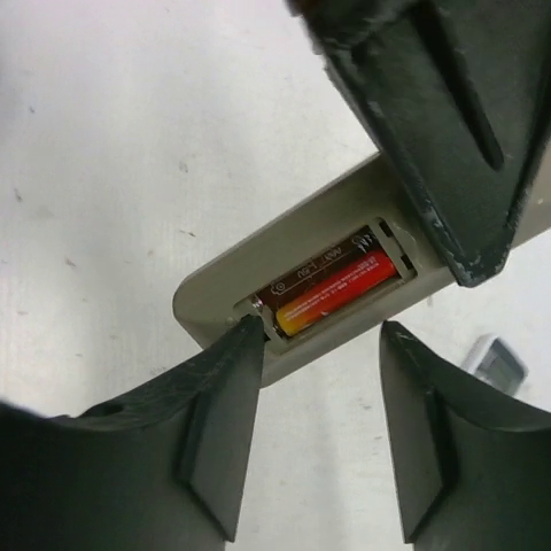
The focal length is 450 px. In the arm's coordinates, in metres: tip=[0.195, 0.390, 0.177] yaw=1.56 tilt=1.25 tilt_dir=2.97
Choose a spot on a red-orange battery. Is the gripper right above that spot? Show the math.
Red-orange battery: pixel (372, 269)
Where the gripper would land: (319, 330)
Offset right in the picture ≈ 0.008 m
Offset up in the picture ≈ 0.016 m
Picture right, in the arm's axes = (cos(yaw), sin(yaw)) = (cos(1.56), sin(1.56)) = (0.011, 1.000)
Picture up, in the arm's axes = (-sin(yaw), cos(yaw)) = (-1.000, 0.011)
Move = offset right · picture right + offset up · picture up = 0.008 · (0.011, 1.000) + 0.016 · (-1.000, 0.011) = (-0.016, 0.008) m
Target = tip + move = (0.195, 0.390) + (-0.016, 0.008) = (0.179, 0.398) m
Length of the move = √((-0.016)² + 0.008²) = 0.018 m
Lined up (within 0.02 m)? 0.018 < 0.02, so yes
